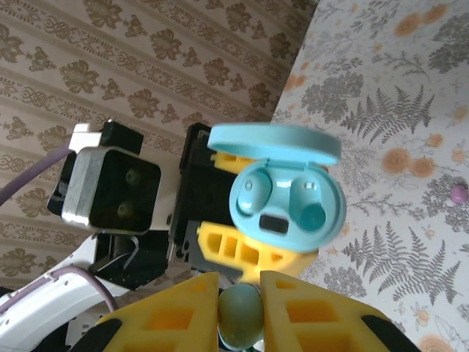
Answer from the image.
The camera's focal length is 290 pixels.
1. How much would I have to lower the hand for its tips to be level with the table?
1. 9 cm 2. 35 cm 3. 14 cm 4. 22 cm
2. 35 cm
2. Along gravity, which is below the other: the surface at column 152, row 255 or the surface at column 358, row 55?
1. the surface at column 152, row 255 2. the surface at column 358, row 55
2. the surface at column 358, row 55
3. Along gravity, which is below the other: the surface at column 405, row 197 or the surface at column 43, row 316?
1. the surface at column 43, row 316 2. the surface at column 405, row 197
2. the surface at column 405, row 197
